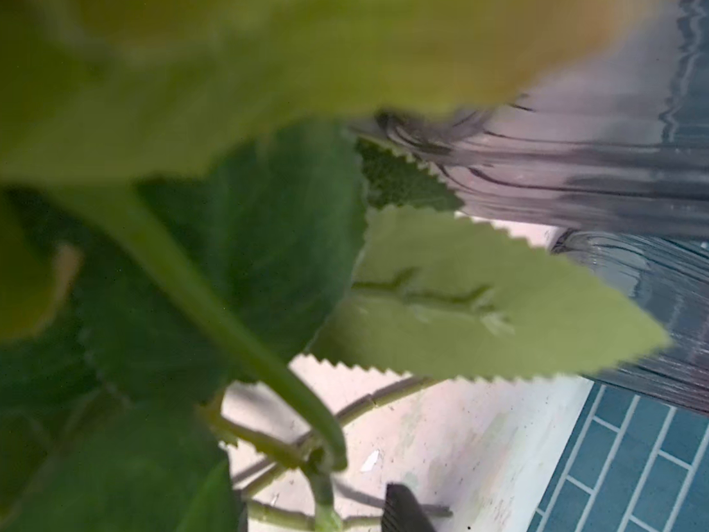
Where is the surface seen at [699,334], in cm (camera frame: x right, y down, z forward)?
(18.4, 3.4, 25.3)

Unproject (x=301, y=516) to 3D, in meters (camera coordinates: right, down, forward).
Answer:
(-0.022, 0.093, 0.173)

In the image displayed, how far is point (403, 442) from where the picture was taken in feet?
0.732

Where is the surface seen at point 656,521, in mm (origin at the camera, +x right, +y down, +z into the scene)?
(401, 318, 628)

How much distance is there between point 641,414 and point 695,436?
60 millimetres

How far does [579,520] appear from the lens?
2.189 ft

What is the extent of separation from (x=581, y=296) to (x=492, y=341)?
0.013m

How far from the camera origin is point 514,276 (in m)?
0.064

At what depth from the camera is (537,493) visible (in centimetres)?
59.5

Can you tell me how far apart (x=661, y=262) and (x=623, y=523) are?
53.8 centimetres

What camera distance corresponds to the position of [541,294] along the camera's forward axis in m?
0.064

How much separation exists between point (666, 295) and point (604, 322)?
0.240 m

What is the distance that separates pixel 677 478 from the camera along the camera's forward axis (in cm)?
63.1

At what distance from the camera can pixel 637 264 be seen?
0.890 ft

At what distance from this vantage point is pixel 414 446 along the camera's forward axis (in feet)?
0.769

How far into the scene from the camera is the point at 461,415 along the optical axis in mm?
276

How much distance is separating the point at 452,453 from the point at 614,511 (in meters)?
0.518
